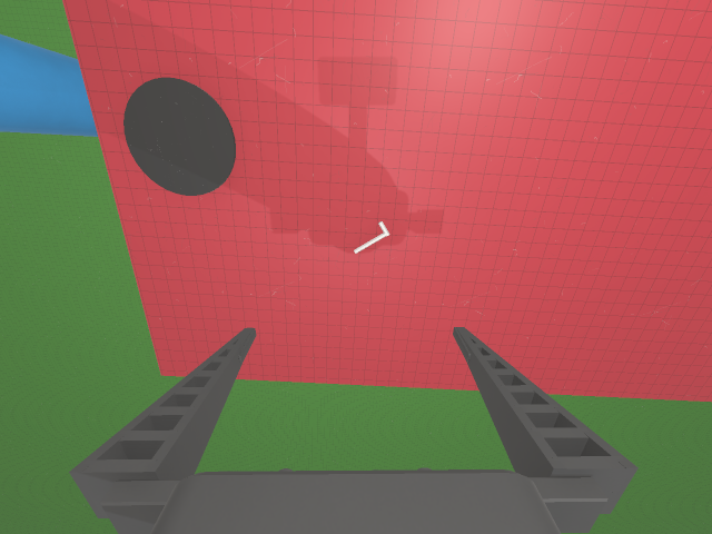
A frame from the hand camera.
### does the camera sit more than 11 cm from the coaster @ column 179, row 136
Yes.

### How far is the hex key @ column 375, row 239 from me, looking through this camera?
29.2 cm.

### Tell me if point column 690, row 445 is beyond 400 cm from the camera.
No.

### What distance separates point column 256, row 356 from the camera?
35.4 cm.

### Does point column 42, row 226 or point column 664, row 322 sit farther from the camera?
Point column 42, row 226.

### Can you estimate how far the coaster @ column 179, row 136 is from the hex key @ column 375, row 239?
20.3 cm.

